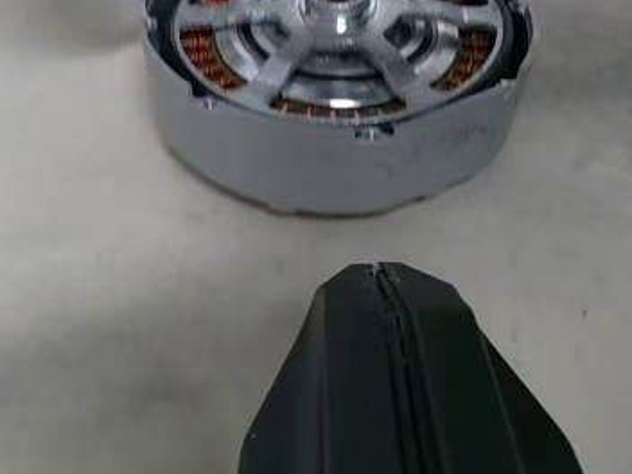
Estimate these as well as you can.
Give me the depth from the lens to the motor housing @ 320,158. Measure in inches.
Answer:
6
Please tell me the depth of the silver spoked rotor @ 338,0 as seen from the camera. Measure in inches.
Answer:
7
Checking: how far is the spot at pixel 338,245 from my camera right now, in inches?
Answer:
6
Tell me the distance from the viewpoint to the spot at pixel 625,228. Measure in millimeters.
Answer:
163
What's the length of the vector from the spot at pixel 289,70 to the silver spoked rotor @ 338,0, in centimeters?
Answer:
3
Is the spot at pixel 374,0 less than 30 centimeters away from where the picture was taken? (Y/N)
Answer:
Y
